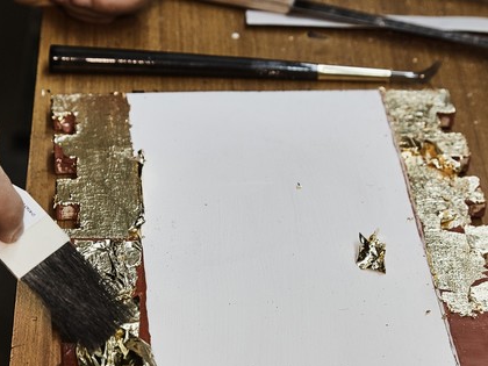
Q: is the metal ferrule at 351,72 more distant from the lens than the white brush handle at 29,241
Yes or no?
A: Yes.
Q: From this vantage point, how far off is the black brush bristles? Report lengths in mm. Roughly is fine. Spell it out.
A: Five hundred ninety-seven millimetres.
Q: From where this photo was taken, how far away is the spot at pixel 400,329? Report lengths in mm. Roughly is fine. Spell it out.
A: Five hundred ninety-seven millimetres.
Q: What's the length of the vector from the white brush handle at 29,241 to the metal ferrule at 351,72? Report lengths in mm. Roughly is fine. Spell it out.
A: Two hundred forty millimetres.
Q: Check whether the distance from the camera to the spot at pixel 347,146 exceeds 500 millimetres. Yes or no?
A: Yes.
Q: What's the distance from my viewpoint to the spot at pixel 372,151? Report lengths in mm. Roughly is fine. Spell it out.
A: Six hundred sixty-six millimetres.
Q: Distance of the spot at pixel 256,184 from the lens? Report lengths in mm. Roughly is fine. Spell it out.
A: Six hundred fifty millimetres.
